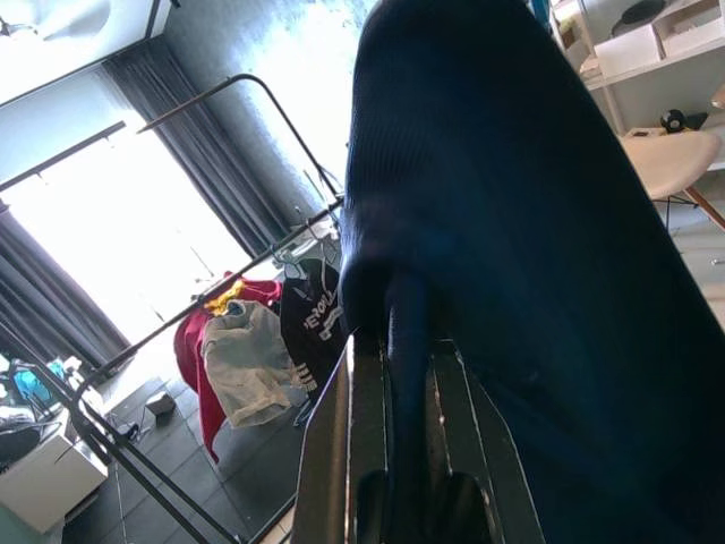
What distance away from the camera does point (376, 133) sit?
10.1cm

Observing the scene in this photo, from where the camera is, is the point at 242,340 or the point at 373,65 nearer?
the point at 373,65

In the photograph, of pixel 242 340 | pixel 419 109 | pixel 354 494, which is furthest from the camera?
pixel 242 340

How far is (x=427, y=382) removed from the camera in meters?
0.08

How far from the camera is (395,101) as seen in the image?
0.10 metres

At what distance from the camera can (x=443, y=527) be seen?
0.07 metres

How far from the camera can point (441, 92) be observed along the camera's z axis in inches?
4.62

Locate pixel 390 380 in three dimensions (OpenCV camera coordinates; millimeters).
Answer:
(4, 19, 79)

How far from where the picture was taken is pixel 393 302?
88mm

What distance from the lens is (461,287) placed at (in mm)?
94

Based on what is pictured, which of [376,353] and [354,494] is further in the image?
[376,353]

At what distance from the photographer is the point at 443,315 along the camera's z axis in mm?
93

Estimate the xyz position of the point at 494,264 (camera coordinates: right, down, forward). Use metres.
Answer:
(0.028, -0.001, 0.097)

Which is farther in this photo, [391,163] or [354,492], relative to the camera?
[391,163]

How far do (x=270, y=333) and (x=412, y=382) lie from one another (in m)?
1.23

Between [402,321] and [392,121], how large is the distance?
0.04 meters

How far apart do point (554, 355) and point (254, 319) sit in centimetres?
117.9

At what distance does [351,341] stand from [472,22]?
0.277ft

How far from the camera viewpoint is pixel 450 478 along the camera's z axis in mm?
63

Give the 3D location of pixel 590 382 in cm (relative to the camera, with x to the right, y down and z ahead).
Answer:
(5.2, 2.6, 10.3)

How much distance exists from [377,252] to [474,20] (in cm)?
6.6

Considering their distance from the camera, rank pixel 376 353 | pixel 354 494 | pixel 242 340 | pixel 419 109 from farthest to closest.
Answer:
pixel 242 340 > pixel 419 109 > pixel 376 353 > pixel 354 494
